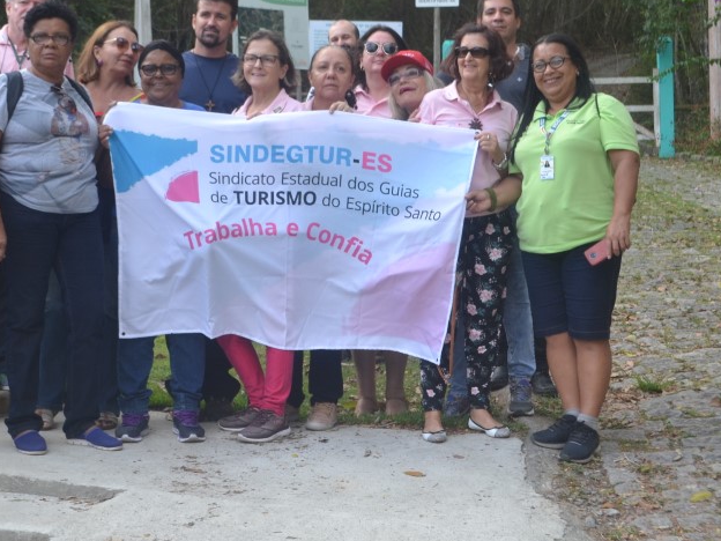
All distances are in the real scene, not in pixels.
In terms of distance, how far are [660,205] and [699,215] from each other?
116 centimetres

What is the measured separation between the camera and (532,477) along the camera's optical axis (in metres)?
5.59

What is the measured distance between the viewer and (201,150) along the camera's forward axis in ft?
20.5

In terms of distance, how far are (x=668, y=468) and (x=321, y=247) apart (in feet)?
6.29

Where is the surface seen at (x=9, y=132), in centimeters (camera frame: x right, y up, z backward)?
(-161, 63, -571)

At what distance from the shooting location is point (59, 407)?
250 inches

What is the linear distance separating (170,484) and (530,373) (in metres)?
2.13

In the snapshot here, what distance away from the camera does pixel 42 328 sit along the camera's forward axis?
5.88 meters

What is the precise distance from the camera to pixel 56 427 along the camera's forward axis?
249 inches

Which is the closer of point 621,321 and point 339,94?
point 339,94

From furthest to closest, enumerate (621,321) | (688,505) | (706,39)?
(706,39)
(621,321)
(688,505)

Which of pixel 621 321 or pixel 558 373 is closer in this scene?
pixel 558 373

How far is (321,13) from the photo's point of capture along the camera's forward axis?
3250 cm

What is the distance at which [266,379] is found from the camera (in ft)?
20.9

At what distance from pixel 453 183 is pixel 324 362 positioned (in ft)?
3.68

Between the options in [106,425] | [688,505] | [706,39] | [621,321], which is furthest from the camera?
[706,39]

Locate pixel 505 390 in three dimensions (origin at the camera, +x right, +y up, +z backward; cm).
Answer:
(81, -67, -719)

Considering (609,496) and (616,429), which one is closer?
(609,496)

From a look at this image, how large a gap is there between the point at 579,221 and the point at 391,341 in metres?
1.09

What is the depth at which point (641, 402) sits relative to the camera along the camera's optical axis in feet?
23.1

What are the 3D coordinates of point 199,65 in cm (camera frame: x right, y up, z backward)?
(-86, 110, -670)

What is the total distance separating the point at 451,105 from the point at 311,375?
1.53m

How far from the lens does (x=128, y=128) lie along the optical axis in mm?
6164
